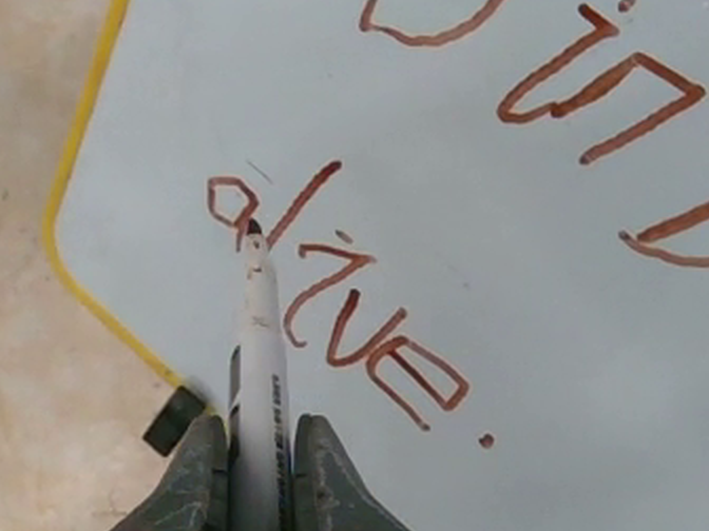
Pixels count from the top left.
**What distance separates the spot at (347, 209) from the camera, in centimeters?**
Roughly 28.1 cm

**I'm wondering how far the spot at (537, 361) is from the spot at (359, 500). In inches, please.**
Roughly 6.9 in

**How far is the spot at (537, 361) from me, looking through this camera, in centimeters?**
Roughly 27.0 cm

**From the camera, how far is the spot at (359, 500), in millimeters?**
Roughly 103 mm

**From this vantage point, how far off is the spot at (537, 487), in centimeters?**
Roughly 28.8 cm

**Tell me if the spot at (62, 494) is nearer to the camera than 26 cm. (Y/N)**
N

